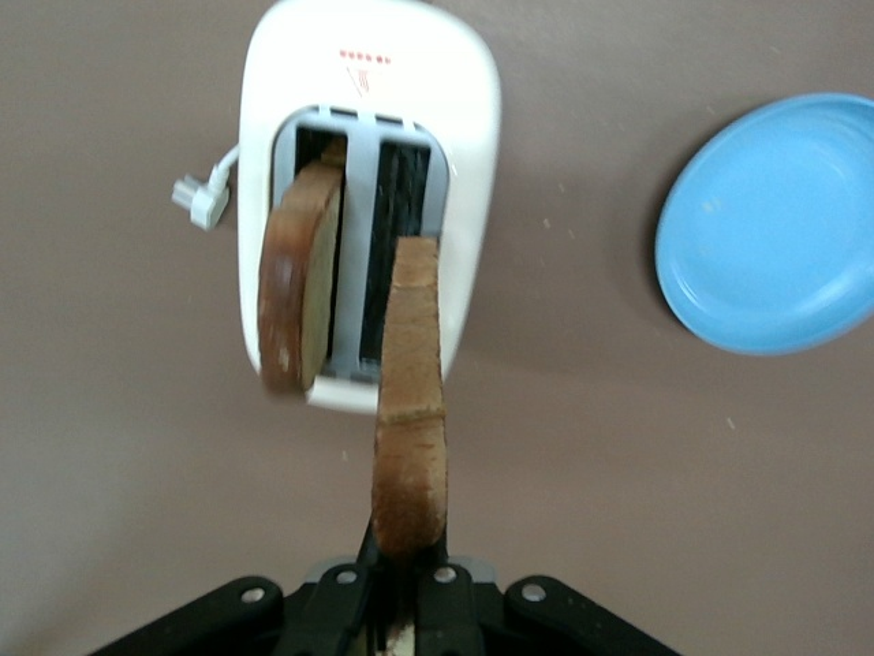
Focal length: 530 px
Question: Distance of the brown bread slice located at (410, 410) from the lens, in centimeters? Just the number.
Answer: 12.8

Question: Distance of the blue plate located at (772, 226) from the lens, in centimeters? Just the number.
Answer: 41.1

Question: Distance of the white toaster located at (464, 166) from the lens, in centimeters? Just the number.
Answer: 25.9

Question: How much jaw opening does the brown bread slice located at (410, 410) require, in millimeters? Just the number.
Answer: 16

